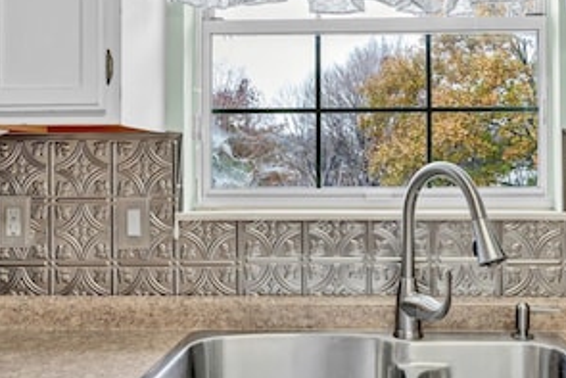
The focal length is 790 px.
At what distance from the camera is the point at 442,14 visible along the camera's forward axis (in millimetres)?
1900

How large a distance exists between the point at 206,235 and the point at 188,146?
8.9 inches

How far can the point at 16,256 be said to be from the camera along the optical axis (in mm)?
1967

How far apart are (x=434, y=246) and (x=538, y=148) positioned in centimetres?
37

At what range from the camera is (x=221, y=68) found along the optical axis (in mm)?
2025

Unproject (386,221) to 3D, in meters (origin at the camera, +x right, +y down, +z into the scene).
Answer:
(0.25, 0.08, 1.86)

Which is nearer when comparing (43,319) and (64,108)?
(64,108)

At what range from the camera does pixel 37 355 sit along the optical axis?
5.28 feet

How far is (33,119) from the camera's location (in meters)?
1.62

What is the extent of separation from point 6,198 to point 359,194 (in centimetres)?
86

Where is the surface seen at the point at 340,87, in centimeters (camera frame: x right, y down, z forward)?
(15, -26, 199)

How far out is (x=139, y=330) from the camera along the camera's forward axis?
1853 mm

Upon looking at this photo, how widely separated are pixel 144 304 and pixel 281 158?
49 cm

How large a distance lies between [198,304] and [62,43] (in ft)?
2.16

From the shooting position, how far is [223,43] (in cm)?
202

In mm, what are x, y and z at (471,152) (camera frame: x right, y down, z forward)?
(472, -92, 1939)

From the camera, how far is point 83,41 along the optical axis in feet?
5.22

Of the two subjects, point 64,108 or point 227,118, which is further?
point 227,118

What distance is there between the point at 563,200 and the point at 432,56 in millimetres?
483

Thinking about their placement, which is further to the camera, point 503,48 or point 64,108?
point 503,48

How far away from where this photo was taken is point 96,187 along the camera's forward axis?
1942mm
